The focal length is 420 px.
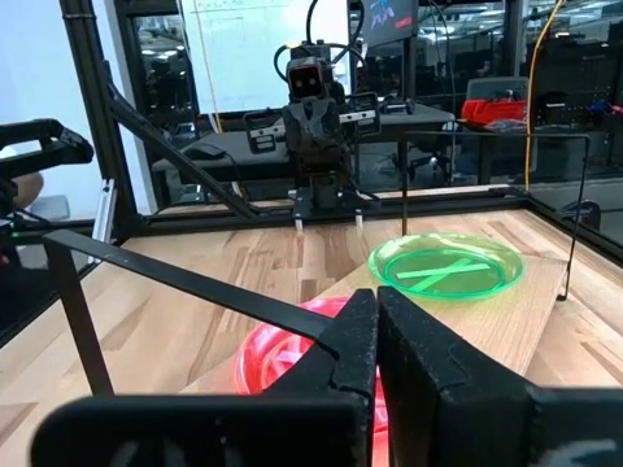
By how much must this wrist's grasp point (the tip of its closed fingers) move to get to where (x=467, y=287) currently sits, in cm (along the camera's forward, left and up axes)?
(28.3, -13.2, -3.3)

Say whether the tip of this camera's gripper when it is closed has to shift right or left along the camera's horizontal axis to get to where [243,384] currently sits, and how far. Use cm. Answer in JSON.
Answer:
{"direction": "left", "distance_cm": 6.1}

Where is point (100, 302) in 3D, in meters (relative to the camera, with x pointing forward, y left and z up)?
(0.526, 0.256, -0.085)

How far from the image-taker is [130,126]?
0.708 meters

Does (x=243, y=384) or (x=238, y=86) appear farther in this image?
(x=238, y=86)

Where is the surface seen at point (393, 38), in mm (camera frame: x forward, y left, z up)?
(1099, -220, 519)

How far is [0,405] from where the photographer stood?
0.366m

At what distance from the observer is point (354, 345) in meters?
0.072

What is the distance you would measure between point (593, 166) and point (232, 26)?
3525mm

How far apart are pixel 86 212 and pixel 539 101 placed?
7.197ft

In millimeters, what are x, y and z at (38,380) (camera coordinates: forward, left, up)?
(392, 246, -133)

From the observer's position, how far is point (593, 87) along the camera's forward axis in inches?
81.47

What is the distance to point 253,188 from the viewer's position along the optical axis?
44.20 inches

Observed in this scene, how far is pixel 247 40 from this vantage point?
10.135 feet

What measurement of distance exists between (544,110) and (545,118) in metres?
0.045

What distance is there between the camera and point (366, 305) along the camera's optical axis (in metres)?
0.091

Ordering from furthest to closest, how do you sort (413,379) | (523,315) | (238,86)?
(238,86) > (523,315) > (413,379)

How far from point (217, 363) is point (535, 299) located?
297 millimetres

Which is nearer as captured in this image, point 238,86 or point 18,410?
point 18,410

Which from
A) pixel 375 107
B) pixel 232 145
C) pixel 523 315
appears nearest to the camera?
pixel 523 315

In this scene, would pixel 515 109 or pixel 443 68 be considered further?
pixel 443 68

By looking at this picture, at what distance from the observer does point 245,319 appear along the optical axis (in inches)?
18.25

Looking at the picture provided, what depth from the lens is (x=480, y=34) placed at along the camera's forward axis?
3.274 meters

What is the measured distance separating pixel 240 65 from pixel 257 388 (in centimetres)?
320.6

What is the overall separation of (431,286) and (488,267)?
0.075m

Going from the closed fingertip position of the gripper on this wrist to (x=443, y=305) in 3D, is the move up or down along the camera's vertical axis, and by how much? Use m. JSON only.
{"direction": "down", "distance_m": 0.046}

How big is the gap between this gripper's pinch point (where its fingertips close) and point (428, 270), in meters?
0.346
